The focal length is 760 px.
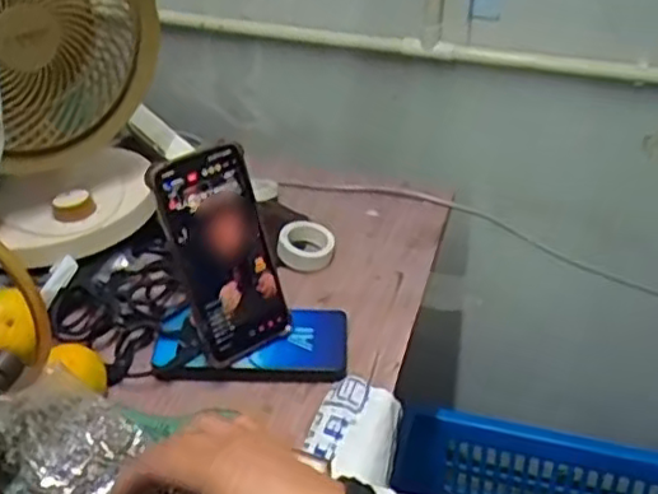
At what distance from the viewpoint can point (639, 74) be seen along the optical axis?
3.082ft

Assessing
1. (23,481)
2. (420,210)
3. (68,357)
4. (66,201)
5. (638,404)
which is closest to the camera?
(23,481)

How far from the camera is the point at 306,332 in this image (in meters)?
0.647

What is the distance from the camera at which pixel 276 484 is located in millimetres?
393

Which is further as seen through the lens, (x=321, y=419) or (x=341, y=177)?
(x=341, y=177)

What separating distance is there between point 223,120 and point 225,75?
0.314 feet

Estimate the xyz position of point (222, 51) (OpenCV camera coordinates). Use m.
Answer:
(-0.147, -0.268, 1.039)

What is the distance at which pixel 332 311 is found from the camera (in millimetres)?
673

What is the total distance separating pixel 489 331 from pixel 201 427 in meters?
0.822

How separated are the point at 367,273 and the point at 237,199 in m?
0.198

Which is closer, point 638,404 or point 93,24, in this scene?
point 93,24

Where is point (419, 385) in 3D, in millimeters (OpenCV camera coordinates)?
(152, 232, 1285)

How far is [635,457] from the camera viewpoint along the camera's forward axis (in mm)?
974

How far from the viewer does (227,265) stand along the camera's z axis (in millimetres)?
599

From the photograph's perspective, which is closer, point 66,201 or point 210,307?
point 210,307

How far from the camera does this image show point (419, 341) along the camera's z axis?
47.37 inches

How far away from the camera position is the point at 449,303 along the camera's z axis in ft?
3.735

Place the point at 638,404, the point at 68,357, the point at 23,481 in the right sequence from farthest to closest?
the point at 638,404 → the point at 68,357 → the point at 23,481

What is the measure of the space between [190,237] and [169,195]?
0.035m

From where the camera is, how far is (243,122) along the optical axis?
1.152 m

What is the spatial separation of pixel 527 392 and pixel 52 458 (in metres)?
1.002

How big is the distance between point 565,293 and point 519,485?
0.909 ft

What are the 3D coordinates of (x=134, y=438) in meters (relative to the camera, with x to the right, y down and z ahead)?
(-0.124, 0.122, 0.481)
